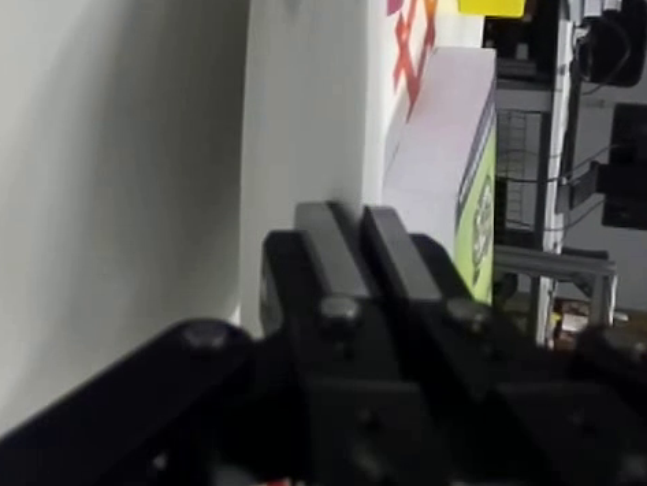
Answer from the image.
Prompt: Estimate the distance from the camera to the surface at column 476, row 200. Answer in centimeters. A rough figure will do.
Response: 67cm.

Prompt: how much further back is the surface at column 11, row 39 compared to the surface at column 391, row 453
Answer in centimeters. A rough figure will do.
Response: 10cm.

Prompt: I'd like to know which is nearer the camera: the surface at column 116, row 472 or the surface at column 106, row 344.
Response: The surface at column 116, row 472.

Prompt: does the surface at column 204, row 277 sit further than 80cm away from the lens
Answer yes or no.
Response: No.

